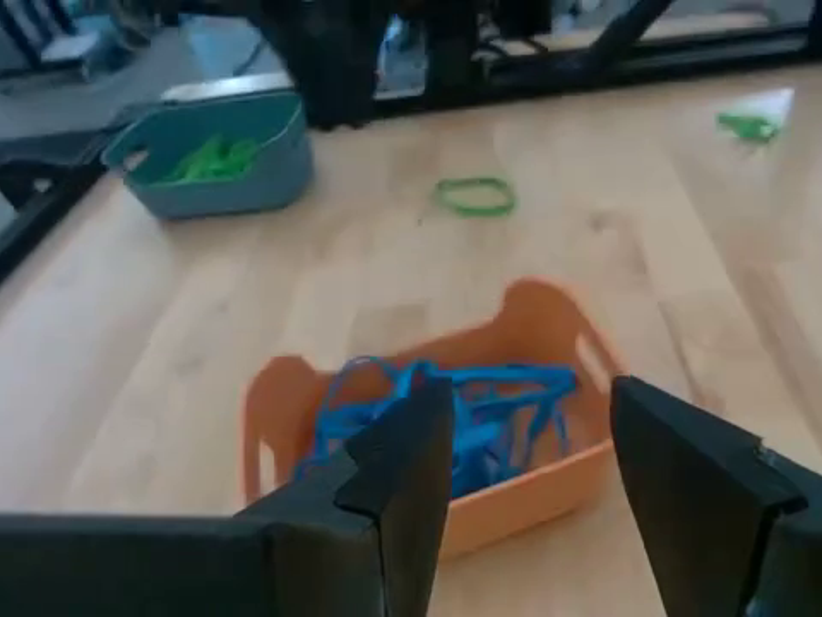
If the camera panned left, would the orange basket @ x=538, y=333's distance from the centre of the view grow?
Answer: yes
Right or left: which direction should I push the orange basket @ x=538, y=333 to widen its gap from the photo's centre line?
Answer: right
